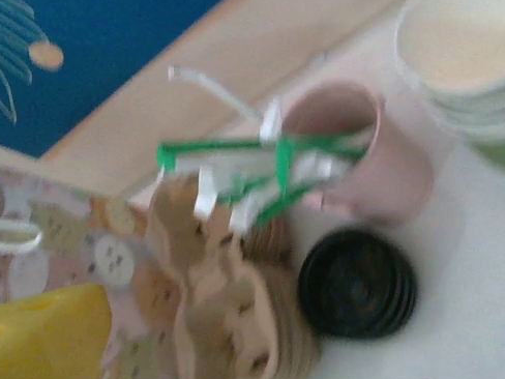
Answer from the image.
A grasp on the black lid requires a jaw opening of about 4.0 inches.
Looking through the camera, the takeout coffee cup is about 8.8 inches away.
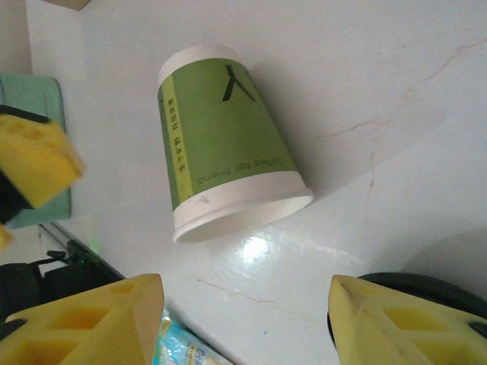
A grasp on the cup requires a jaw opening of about 2.7 inches.
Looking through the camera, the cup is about 6.1 inches away.
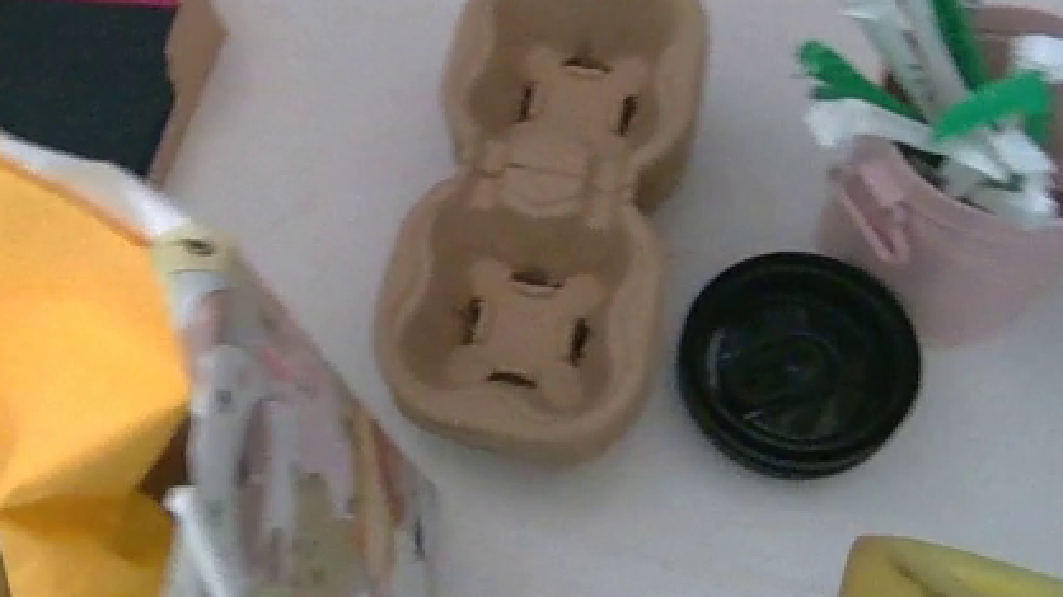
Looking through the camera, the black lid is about 16.1 inches away.
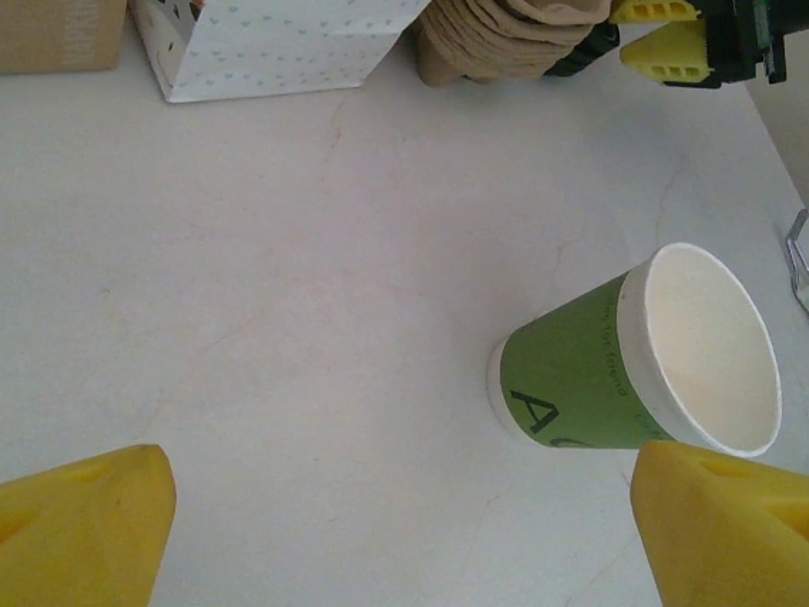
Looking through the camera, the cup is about 8.5 inches away.
